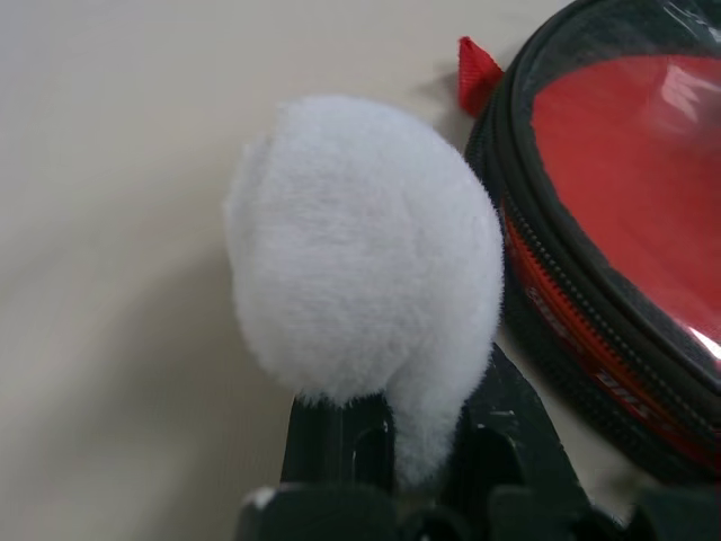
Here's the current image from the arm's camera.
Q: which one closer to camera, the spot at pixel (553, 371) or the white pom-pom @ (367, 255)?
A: the white pom-pom @ (367, 255)
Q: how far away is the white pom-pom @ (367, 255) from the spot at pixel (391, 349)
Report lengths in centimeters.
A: 1.3 cm
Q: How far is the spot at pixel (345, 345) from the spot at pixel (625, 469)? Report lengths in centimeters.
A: 8.1 cm
